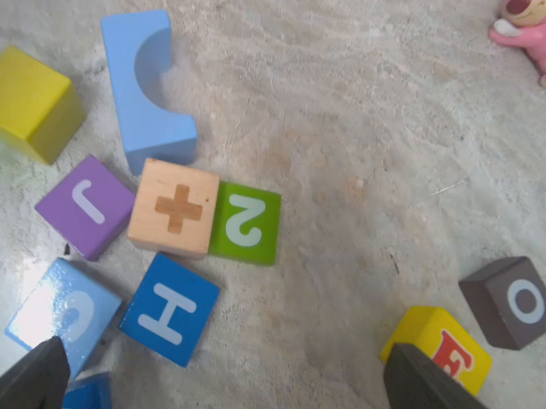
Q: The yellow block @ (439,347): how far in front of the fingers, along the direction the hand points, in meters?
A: 0.028
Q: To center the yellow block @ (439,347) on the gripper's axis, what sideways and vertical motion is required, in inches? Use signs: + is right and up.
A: [+3.4, -1.3]
